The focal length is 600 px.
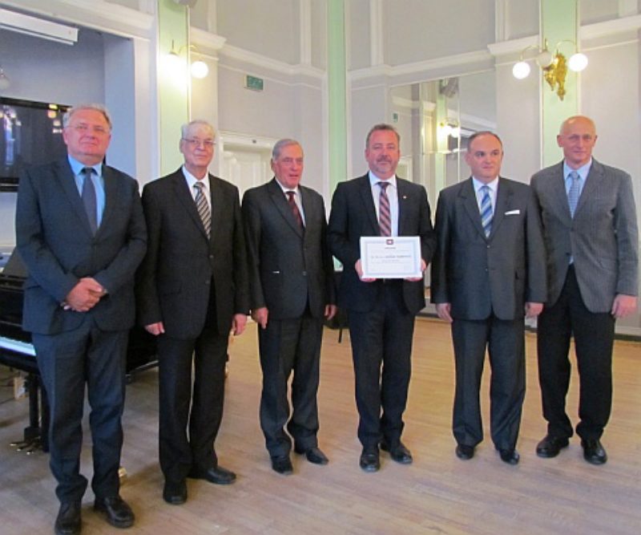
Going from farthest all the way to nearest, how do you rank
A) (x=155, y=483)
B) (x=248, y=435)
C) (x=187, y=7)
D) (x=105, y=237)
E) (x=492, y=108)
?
(x=492, y=108) > (x=187, y=7) > (x=248, y=435) > (x=155, y=483) > (x=105, y=237)

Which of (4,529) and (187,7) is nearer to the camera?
(4,529)

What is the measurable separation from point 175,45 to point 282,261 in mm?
4054

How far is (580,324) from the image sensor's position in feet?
9.41

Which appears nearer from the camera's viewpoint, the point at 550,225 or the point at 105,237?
the point at 105,237

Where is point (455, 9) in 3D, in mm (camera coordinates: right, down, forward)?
(1627, -3109, 7242)

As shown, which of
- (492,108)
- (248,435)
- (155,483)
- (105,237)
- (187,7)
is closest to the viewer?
(105,237)

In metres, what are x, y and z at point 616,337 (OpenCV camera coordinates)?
(3.02, 0.71, 6.13)

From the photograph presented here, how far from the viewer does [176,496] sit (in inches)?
100.0

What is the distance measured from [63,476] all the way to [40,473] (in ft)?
2.38

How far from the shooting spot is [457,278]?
9.39 feet

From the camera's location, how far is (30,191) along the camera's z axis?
7.14ft

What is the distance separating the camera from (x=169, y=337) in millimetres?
2473

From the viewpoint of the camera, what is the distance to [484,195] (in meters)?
2.85

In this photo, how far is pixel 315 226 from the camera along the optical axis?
2.81m

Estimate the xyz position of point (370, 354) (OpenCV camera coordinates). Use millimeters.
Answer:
(236, 412, 2838)

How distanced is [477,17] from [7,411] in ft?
20.8

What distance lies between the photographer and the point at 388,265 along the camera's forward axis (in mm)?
2662

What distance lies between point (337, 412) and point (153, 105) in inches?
145

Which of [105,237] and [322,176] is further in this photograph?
[322,176]

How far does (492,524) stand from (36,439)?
237 cm

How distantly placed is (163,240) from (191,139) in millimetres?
432

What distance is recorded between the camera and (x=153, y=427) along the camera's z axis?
355 centimetres
